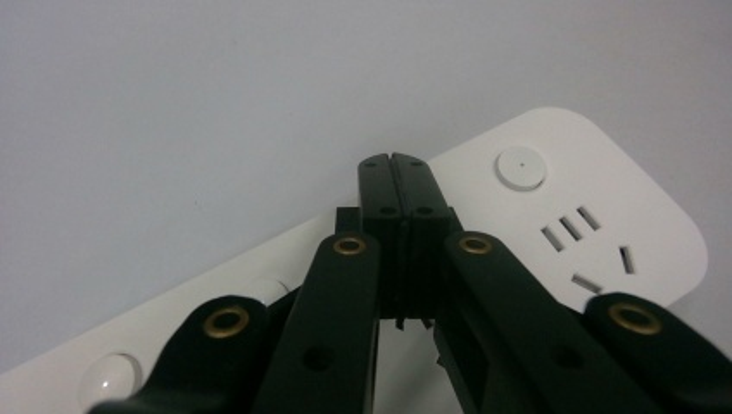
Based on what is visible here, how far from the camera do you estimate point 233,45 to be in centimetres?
18.7

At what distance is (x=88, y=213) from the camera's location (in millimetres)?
150

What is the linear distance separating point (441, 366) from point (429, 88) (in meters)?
0.12

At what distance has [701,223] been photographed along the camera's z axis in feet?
0.44

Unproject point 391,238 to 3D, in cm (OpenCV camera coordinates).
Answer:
(0.6, 0.7, 8.2)

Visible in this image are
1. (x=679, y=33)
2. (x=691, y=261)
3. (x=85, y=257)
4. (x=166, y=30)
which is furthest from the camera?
(x=166, y=30)

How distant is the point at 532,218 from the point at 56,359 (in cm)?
13.5

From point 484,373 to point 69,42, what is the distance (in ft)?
0.82

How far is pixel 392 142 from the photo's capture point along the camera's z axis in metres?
0.16

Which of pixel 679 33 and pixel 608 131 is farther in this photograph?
pixel 679 33

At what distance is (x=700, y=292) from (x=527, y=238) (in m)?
0.07

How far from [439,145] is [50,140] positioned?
174 millimetres

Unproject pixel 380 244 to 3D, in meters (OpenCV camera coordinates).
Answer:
(0.004, 0.008, 0.082)

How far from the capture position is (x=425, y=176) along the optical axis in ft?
0.33

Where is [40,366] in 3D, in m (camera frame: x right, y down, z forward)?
(-0.085, 0.042, 0.097)

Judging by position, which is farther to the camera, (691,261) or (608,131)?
(608,131)

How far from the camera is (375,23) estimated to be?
0.617ft

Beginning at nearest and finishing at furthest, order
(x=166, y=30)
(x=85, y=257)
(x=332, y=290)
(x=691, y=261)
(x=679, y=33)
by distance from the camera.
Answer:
(x=332, y=290)
(x=691, y=261)
(x=85, y=257)
(x=679, y=33)
(x=166, y=30)

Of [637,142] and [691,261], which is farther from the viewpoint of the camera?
[637,142]

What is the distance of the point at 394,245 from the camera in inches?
3.24

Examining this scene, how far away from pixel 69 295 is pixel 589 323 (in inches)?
6.42

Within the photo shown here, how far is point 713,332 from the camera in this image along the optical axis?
118mm

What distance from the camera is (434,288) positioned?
83 mm
